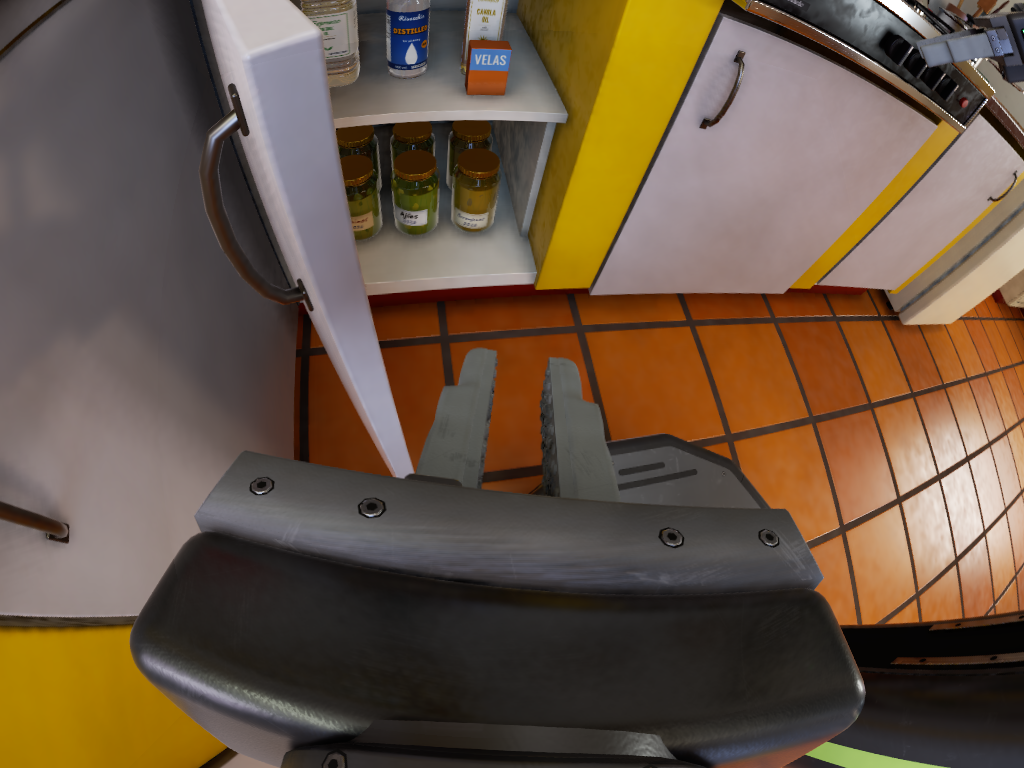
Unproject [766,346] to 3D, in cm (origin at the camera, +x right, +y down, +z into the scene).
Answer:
(73.2, -10.8, 115.4)

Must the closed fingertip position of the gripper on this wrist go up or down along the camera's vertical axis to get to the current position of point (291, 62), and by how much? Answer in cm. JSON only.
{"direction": "up", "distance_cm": 6.5}

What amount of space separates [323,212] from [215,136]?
0.231ft

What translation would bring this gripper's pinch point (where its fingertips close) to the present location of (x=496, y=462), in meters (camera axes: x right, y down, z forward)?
(-0.035, 0.164, 0.753)

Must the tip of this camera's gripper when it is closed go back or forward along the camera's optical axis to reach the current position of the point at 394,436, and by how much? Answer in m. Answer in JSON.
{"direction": "forward", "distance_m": 0.140}

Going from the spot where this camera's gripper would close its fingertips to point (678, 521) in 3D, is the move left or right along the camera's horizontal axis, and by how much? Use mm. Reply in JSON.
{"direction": "right", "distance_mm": 27}

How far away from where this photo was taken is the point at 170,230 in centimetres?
31.5

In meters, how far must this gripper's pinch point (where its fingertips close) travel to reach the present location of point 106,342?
0.296

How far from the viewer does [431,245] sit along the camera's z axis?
0.883 meters

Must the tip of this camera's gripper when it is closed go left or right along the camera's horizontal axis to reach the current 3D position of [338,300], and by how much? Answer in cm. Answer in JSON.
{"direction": "left", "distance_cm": 6.4}

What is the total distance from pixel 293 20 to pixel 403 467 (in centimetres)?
35.5

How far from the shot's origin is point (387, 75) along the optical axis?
1.967ft

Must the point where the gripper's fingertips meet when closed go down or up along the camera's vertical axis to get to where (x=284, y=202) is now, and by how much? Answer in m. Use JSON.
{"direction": "up", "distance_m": 0.045}

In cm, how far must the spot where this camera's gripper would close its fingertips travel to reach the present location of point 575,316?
95.5

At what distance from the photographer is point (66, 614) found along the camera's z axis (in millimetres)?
141

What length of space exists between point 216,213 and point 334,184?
0.088 meters

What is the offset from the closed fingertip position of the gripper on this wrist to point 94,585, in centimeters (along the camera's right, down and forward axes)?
(-26.3, 12.8, 1.1)

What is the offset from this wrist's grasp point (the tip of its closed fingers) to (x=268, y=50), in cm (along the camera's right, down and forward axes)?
(-5.2, -6.5, -10.0)

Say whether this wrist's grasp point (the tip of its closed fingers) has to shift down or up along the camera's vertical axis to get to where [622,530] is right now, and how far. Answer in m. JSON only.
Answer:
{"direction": "down", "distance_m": 0.027}

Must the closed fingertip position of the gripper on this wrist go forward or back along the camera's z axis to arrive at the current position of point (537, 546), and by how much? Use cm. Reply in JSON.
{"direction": "back", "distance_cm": 9.7}
